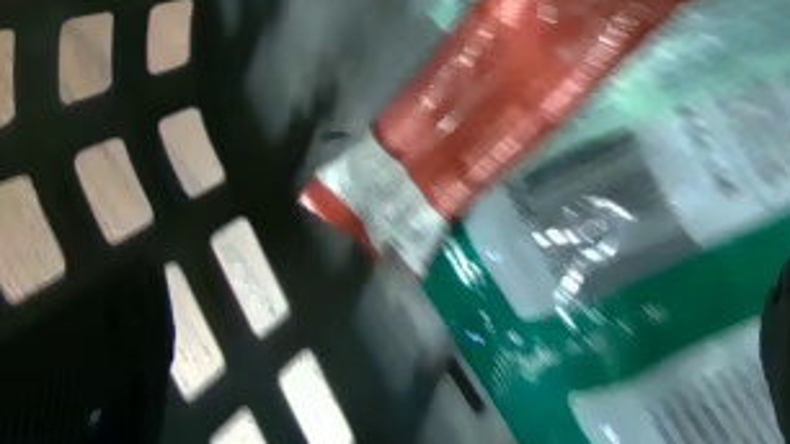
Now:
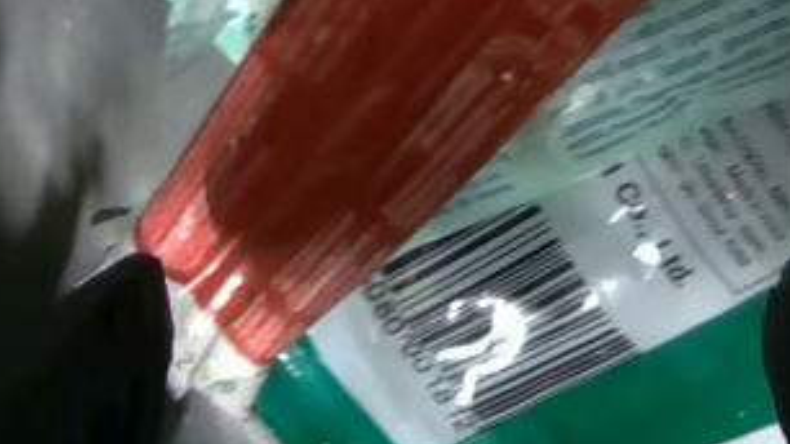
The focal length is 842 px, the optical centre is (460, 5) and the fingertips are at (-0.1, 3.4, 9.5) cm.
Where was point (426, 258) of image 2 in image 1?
[552, 169]
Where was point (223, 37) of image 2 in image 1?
[436, 10]
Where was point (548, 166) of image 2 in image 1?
[644, 99]
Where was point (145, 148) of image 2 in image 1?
[366, 89]
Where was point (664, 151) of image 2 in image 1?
[721, 102]
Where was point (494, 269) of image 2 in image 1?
[598, 178]
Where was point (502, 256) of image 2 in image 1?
[603, 168]
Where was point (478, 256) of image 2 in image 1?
[587, 168]
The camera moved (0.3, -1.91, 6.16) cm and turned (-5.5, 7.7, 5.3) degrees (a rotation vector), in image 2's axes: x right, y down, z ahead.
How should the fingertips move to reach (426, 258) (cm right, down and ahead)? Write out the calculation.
Match in image 1: (552, 169)
Lens distortion: small
Without the rotation = (552, 169) rotated by (5.5, -7.7, -5.3) degrees = (449, 82)
Parallax in y = 82 − 258 = -176 px
Pixels from centre = 82 − 5 = 77 px
Depth = (focal length × move down − pixels from centre × move ahead) ÷ parallax = (842 × (-1.91) − 77 × 6.16) ÷ (-176) = (-1608.22 − 474.32) ÷ (-176) = -2082.54 ÷ (-176) = 11.8 cm
Right of the camera = (x − centre x) × depth ÷ focal length = (426 − 460) × 11.8 ÷ 842 = -0.5 cm
Down from the camera = (y − centre y) × depth ÷ focal length = (258 − 5) × 11.8 ÷ 842 = 3.5 cm
From the fingertips = (right, down, depth) − fingertips = (-0.5, 3.5, 11.8) − (-0.1, 3.4, 9.5) = (-0.4, 0.1, 2.3) cm
Between the fingers? no
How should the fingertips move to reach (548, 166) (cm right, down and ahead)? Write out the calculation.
Match in image 1: (644, 99)
Lens distortion: small
Without the rotation = (644, 99) rotated by (5.5, -7.7, -5.3) degrees = (532, 5)
Parallax in y = 5 − 166 = -161 px
Pixels from centre = 5 − 5 = 0 px
Depth = (focal length × move down − pixels from centre × move ahead) ÷ parallax = (842 × (-1.91) − 0 × 6.16) ÷ (-161) = (-1608.22 − 0) ÷ (-161) = -1608.22 ÷ (-161) = 10.0 cm
Right of the camera = (x − centre x) × depth ÷ focal length = (548 − 460) × 10.0 ÷ 842 = 1.0 cm
Down from the camera = (y − centre y) × depth ÷ focal length = (166 − 5) × 10.0 ÷ 842 = 1.9 cm
From the fingertips = (right, down, depth) − fingertips = (1.0, 1.9, 10.0) − (-0.1, 3.4, 9.5) = (1.1, -1.5, 0.5) cm
Between the fingers? maybe
